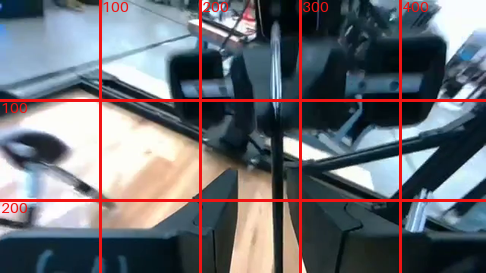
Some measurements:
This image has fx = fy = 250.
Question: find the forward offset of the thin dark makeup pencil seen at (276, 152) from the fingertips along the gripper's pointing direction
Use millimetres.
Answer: Roughly 9 mm ahead of the tips.

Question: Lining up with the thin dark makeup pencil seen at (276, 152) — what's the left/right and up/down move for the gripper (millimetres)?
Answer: I'd say 5 mm to the right and 11 mm up.

